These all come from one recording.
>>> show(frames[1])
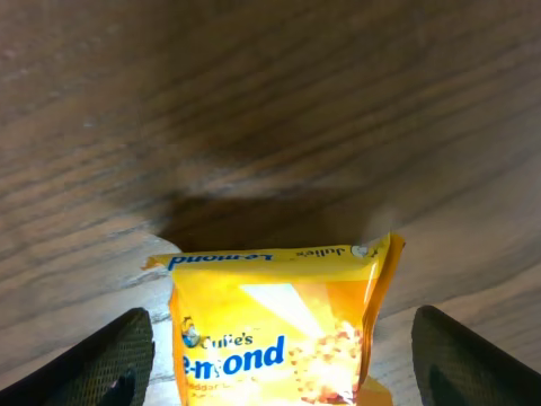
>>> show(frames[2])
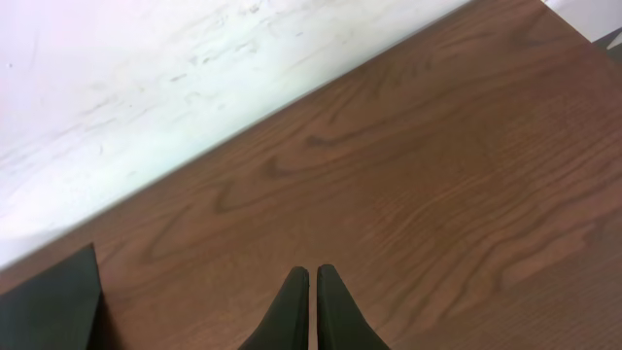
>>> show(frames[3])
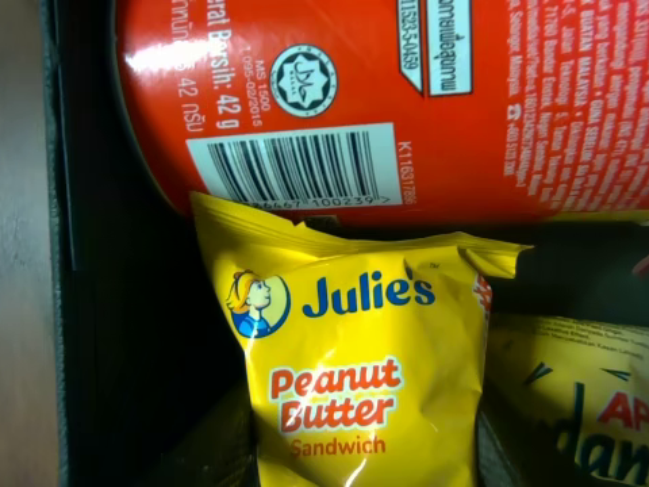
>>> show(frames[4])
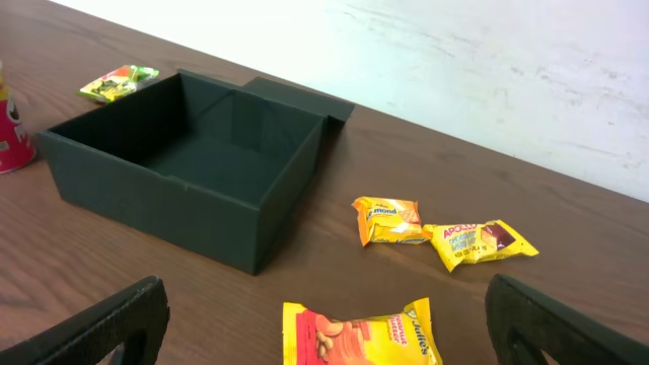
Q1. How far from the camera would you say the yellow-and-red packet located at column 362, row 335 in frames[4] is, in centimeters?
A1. 22.8

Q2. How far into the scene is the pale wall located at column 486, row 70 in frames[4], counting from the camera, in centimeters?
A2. 54.8

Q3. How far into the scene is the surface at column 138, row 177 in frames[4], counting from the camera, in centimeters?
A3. 25.7

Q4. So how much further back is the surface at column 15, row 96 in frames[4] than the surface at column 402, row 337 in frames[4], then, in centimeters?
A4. 21.0

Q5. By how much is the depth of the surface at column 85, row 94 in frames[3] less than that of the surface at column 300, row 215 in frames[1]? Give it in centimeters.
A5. 4.6

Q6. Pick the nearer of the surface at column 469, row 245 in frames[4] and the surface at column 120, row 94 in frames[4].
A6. surface at column 469, row 245 in frames[4]

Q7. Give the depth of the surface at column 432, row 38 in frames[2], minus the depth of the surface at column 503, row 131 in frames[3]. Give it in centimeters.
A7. 40.6

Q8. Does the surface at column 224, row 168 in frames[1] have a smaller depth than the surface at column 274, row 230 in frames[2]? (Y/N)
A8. Y.

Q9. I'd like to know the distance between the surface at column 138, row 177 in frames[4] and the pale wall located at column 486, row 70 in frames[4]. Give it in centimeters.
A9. 54.3

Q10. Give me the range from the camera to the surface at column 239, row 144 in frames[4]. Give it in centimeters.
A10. 43.4

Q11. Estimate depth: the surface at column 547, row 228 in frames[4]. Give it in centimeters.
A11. 42.2

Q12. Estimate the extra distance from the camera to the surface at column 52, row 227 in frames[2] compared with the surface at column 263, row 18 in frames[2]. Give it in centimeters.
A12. 14.9

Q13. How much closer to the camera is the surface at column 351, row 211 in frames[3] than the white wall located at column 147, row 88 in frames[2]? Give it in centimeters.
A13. 30.5

